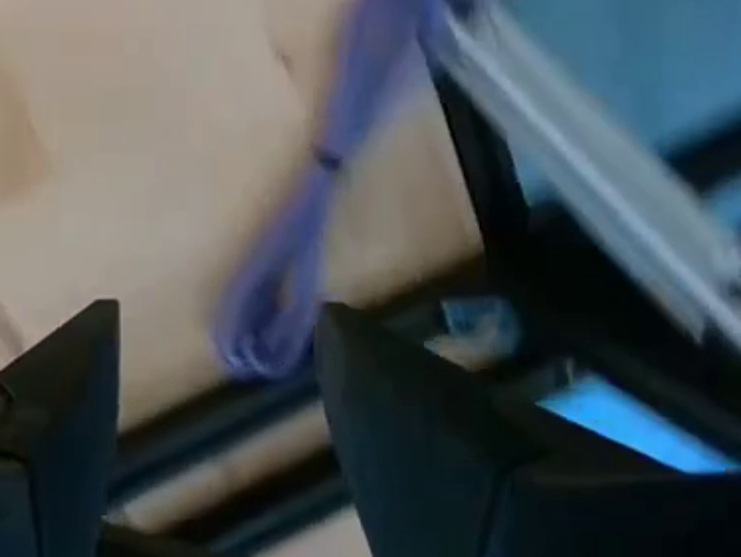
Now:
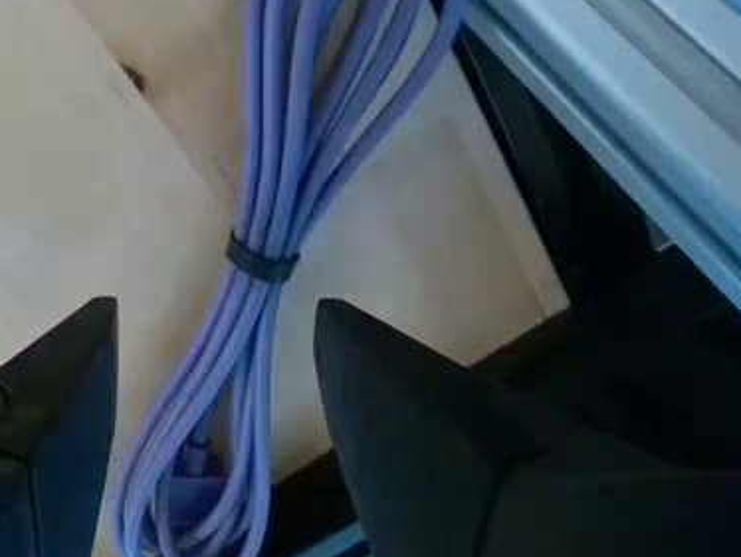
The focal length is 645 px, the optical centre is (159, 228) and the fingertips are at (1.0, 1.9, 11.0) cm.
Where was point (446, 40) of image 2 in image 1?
[432, 70]
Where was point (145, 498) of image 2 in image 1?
[235, 311]
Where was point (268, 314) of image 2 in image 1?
[328, 198]
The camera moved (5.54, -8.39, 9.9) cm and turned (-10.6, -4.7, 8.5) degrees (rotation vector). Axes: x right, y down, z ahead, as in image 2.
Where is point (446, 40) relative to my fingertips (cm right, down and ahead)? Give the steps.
Match in image 1: (432, 70)
Lens distortion: small
Corrected for the turn = (432, 70) rotated by (10.6, 4.7, -8.5) degrees = (481, -122)
Disparity in y = -122 − 40 = -162 px
Pixels from centre = -122 − 228 = -350 px
Depth = (focal length × move down − pixels from centre × move ahead) ÷ disparity = (645 × (-8.39) − (-350) × 9.9) ÷ (-162) = (-5411.55 − (-3465)) ÷ (-162) = -1946.55 ÷ (-162) = 12.0 cm
Right of the camera = (x − centre x) × depth ÷ focal length = (446 − 159) × 12.0 ÷ 645 = 5.3 cm
Down from the camera = (y − centre y) × depth ÷ focal length = (40 − 228) × 12.0 ÷ 645 = -3.5 cm
From the fingertips = (right, down, depth) − fingertips = (5.3, -3.5, 12.0) − (1.0, 1.9, 11.0) = (4.3, -5.4, 1.0) cm
Would the fingertips close on that exact spot? no
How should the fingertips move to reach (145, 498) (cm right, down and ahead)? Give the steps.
Match in image 1: (235, 311)
Lens distortion: small
Corrected for the turn = (235, 311) rotated by (10.6, 4.7, -8.5) degrees = (291, 176)
Disparity in y = 176 − 498 = -322 px
Pixels from centre = 176 − 228 = -52 px
Depth = (focal length × move down − pixels from centre × move ahead) ÷ disparity = (645 × (-8.39) − (-52) × 9.9) ÷ (-322) = (-5411.55 − (-514.8)) ÷ (-322) = -4896.75 ÷ (-322) = 15.2 cm
Right of the camera = (x − centre x) × depth ÷ focal length = (145 − 159) × 15.2 ÷ 645 = -0.3 cm
Down from the camera = (y − centre y) × depth ÷ focal length = (498 − 228) × 15.2 ÷ 645 = 6.4 cm
From the fingertips = (right, down, depth) − fingertips = (-0.3, 6.4, 15.2) − (1.0, 1.9, 11.0) = (-1.3, 4.5, 4.2) cm
Would the fingertips close on that exact spot? no
